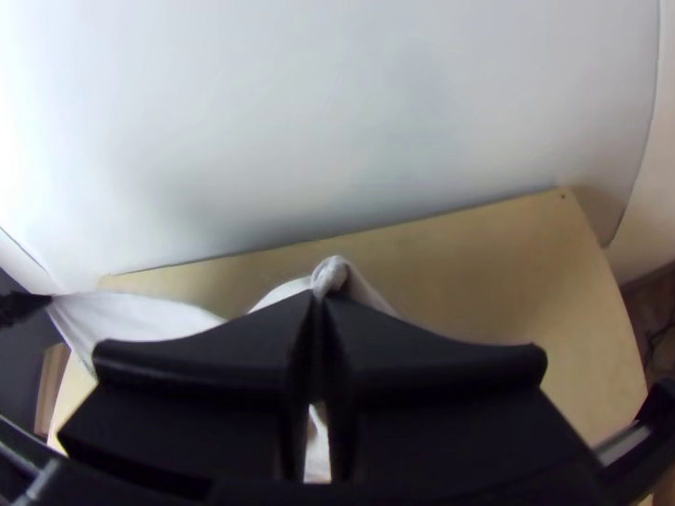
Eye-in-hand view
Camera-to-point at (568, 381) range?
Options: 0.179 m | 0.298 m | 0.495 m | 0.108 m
0.298 m

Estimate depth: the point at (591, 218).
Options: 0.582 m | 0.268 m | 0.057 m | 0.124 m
0.582 m

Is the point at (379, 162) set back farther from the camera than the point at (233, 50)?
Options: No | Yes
Yes

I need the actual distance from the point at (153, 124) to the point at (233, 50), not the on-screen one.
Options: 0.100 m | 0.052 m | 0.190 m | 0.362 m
0.190 m

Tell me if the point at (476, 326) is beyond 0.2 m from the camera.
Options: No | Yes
Yes

